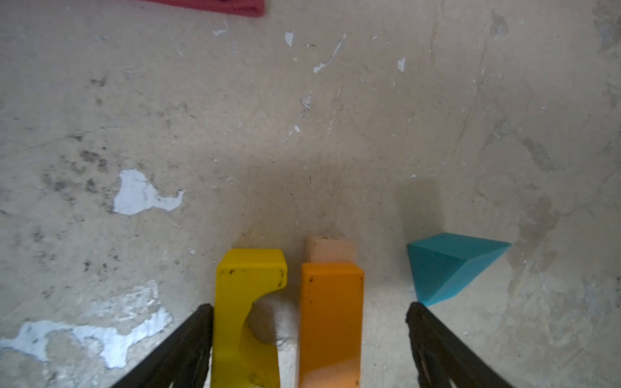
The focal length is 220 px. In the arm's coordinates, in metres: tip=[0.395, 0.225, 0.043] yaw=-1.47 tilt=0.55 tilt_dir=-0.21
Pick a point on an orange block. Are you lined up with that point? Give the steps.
Orange block: at (333, 282)
Spot straight below the gripper: (307, 317)
Error right in the image ≈ 0.011 m
Error up in the image ≈ 0.014 m
Image right, in the arm's axes = (cos(yaw), sin(yaw)) = (cos(-1.47), sin(-1.47)) = (0.101, -0.995)
Image up, in the arm's axes = (-sin(yaw), cos(yaw)) = (0.995, 0.101)
Move = error right × image right + error up × image up = 0.011 × (0.101, -0.995) + 0.014 × (0.995, 0.101) = (0.015, -0.010) m
Target = tip + move = (0.395, 0.225) + (0.015, -0.010) = (0.410, 0.215) m
Distance to move = √(0.015² + (-0.010)²) = 0.018 m
Lined up (within 0.02 m)? 0.018 < 0.02, so yes
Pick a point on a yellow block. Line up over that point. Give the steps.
Yellow block: at (251, 275)
Spot straight below the gripper: (307, 317)
Error right in the image ≈ -0.023 m
Error up in the image ≈ 0.017 m
Image right, in the arm's axes = (cos(yaw), sin(yaw)) = (cos(-1.47), sin(-1.47)) = (0.101, -0.995)
Image up, in the arm's axes = (-sin(yaw), cos(yaw)) = (0.995, 0.101)
Move = error right × image right + error up × image up = -0.023 × (0.101, -0.995) + 0.017 × (0.995, 0.101) = (0.015, 0.025) m
Target = tip + move = (0.395, 0.225) + (0.015, 0.025) = (0.410, 0.250) m
Distance to move = √(0.015² + 0.025²) = 0.029 m
Already lined up (within 0.02 m)? 0.029 ≥ 0.02, so no
